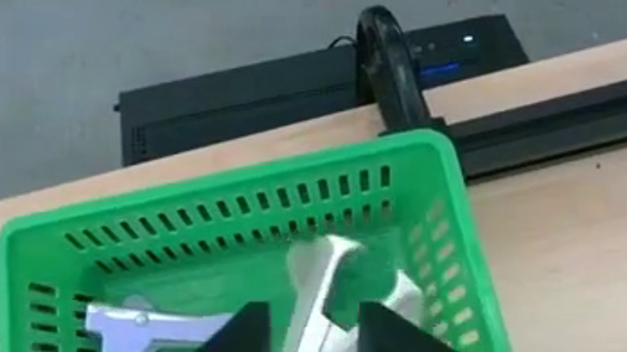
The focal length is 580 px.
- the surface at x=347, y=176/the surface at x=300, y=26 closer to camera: The surface at x=347, y=176.
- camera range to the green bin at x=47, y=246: 19cm.
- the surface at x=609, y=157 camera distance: 24cm.
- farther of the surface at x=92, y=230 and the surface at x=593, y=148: The surface at x=593, y=148.
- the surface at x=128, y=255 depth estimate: 21cm.
